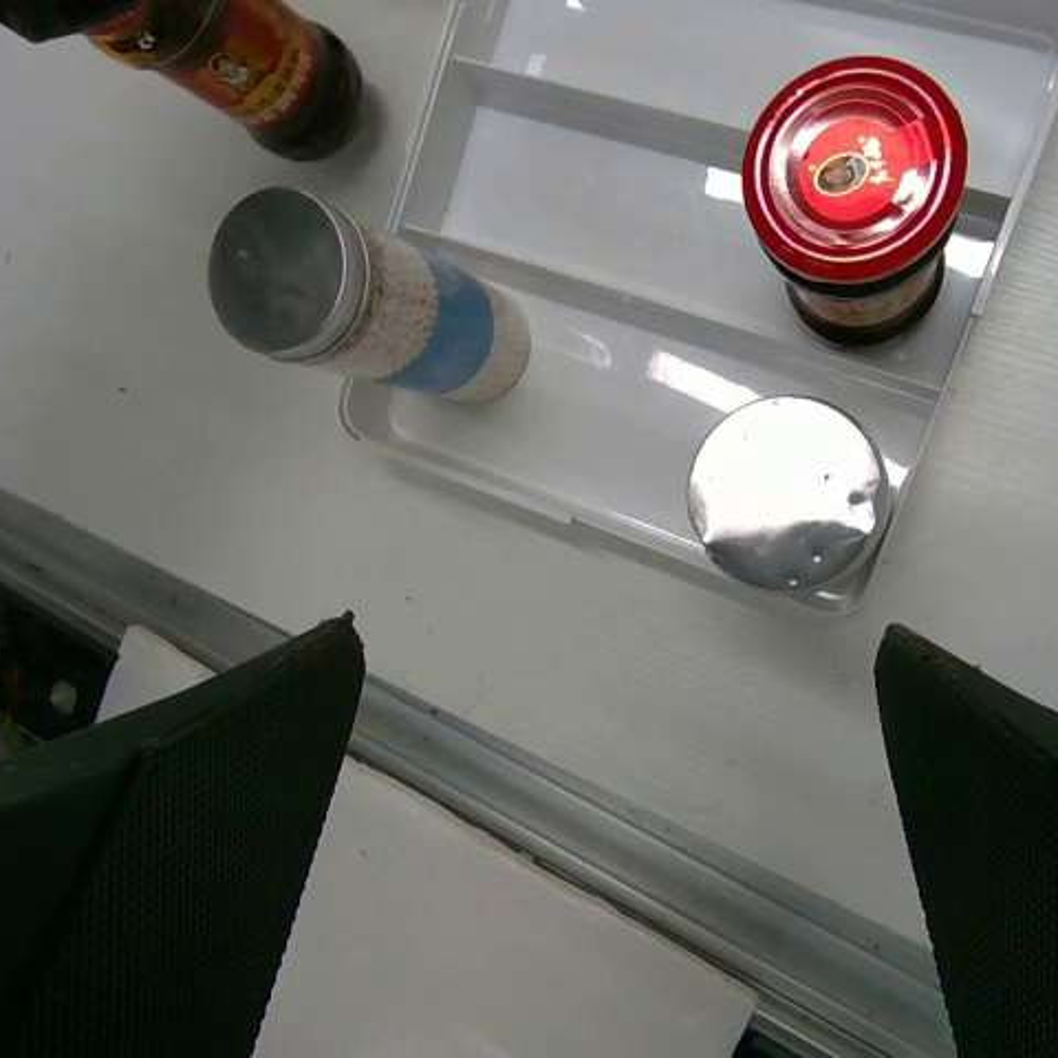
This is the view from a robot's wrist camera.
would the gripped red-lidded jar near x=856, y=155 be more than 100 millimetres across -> no
